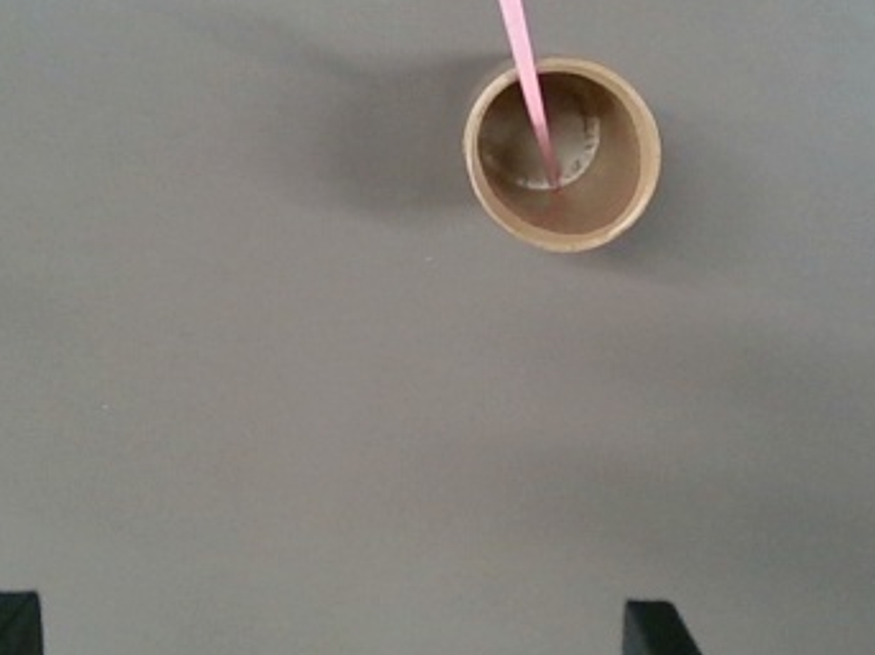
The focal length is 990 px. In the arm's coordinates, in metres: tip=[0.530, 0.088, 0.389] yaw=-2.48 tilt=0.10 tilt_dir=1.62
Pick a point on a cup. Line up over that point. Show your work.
Cup: at (595, 207)
Going straight down, the gripper lands at: (420, 230)
Offset right in the image ≈ 0.085 m
Offset up in the image ≈ 0.024 m
Image right, in the arm's axes = (cos(yaw), sin(yaw)) = (cos(-2.48), sin(-2.48)) = (-0.789, -0.614)
Image up, in the arm's axes = (-sin(yaw), cos(yaw)) = (0.614, -0.789)
Move = offset right × image right + offset up × image up = 0.085 × (-0.789, -0.614) + 0.024 × (0.614, -0.789) = (-0.052, -0.071) m
Goal = tip + move = (0.530, 0.088) + (-0.052, -0.071) = (0.478, 0.017) m
Length of the move = √((-0.052)² + (-0.071)²) = 0.088 m
Lined up already (within 0.02 m)? 0.088 ≥ 0.02, so no
